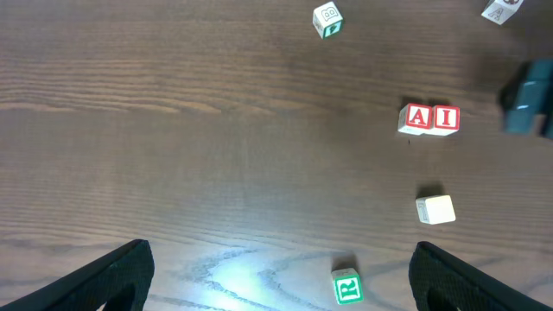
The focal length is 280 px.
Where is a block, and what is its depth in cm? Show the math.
Position in the image: (435, 206)
Edge pixels: (433, 196), (437, 223)
Apparent size = √((437 - 433)² + (223 - 196)²) = 27 px
Physical size ≈ 3.2 cm
Depth = focal length × physical size / apparent size = 280 × 3.2 / 27 = 33.2 cm
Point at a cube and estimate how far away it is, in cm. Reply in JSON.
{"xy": [327, 16], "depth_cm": 37.2}
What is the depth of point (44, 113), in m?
0.410
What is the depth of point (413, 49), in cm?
39.0
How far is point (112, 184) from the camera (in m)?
0.387
